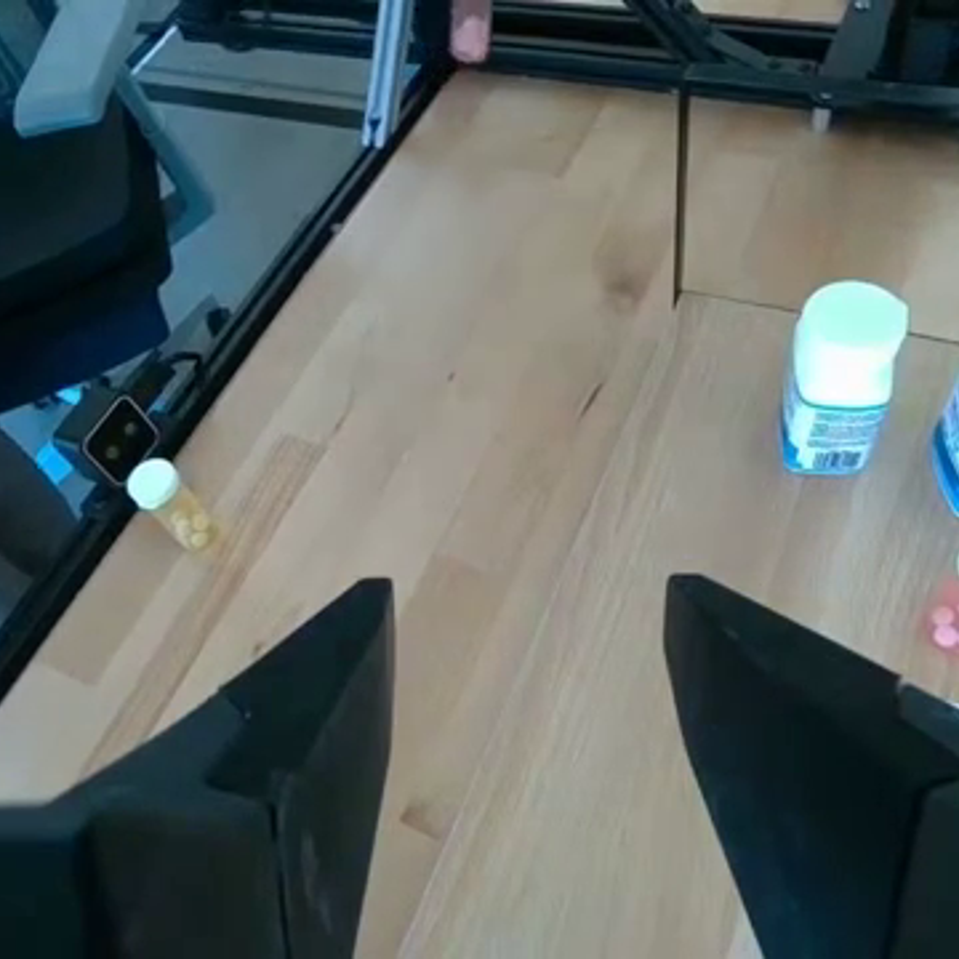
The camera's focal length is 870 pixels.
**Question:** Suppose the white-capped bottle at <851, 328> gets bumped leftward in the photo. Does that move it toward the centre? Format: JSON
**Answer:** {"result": "yes"}

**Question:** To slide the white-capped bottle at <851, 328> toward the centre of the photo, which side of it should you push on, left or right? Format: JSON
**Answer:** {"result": "right"}

